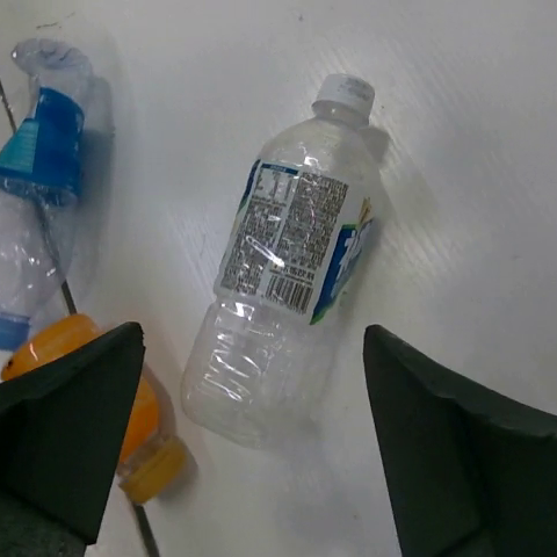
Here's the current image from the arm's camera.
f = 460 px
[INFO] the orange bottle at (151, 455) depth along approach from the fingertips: 1.1 centimetres
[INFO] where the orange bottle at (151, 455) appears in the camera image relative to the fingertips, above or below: below
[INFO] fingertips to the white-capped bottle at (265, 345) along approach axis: 3.6 centimetres
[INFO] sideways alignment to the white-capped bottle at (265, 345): 0.4 centimetres right
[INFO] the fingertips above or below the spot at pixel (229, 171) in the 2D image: below
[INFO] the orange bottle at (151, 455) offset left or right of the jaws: 6.5 centimetres left
